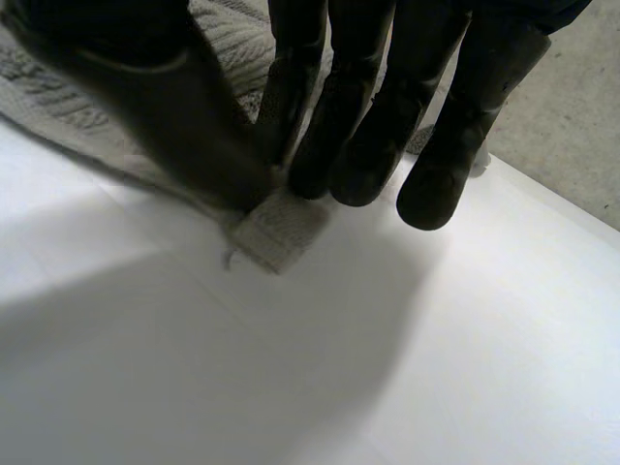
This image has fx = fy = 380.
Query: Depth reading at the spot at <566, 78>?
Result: 18.7 in
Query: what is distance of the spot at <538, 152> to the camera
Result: 20.1 in
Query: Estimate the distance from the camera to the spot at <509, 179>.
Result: 17.6 in
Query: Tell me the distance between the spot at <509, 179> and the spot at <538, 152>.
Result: 4.2 in
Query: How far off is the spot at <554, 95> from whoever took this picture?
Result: 19.1 in
